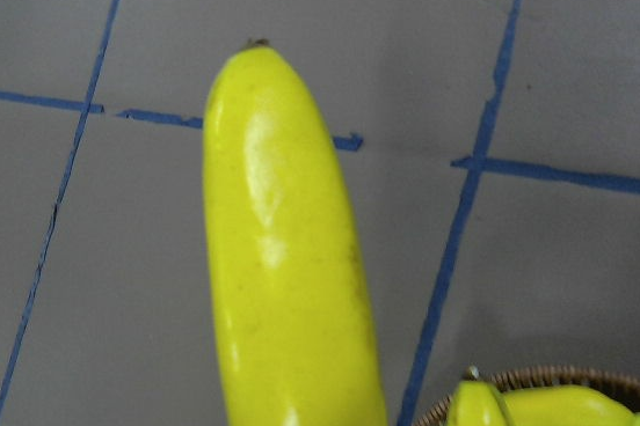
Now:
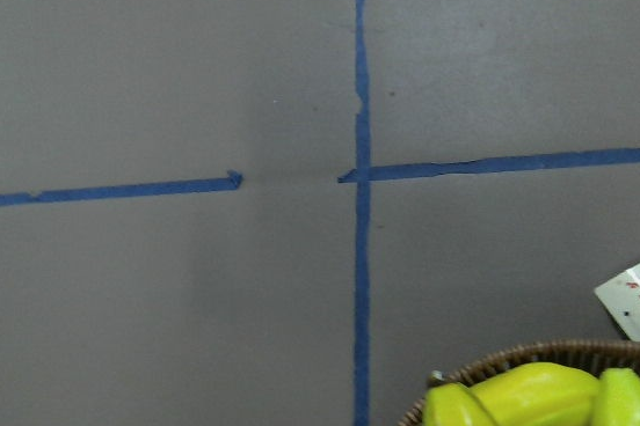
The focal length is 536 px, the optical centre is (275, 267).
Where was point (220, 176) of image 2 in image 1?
[344, 136]
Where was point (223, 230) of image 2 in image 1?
hidden
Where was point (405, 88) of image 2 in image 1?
[544, 83]
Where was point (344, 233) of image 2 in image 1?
[443, 217]
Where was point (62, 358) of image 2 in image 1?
[177, 267]
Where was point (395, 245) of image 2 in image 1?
[489, 240]
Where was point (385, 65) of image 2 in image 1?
[531, 55]
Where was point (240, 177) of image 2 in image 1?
[361, 141]
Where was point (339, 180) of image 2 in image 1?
[452, 163]
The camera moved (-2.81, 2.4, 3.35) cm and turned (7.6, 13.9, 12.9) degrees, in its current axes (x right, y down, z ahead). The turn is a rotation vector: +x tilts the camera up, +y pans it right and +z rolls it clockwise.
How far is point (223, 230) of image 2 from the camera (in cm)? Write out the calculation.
In image 1: hidden, so can't triangulate
Depth ~ 38.9 cm
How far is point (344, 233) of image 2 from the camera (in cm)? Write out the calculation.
In image 1: (443, 217)
Lens distortion: small
With the camera's turn undone = (443, 217) rotated by (-7.6, -13.9, -12.9) degrees = (301, 268)
Parallax in x = 301 - 344 = -43 px
Pixels from centre = 301 - 275 = 26 px
Depth = (focal length * move right - pixels from centre * move ahead) / parallax = (536 * (-2.81) - 26 * 3.35) / (-43) = (-1506.16 - 87.1) / (-43) = -1593.26 / (-43) = 37.1 cm
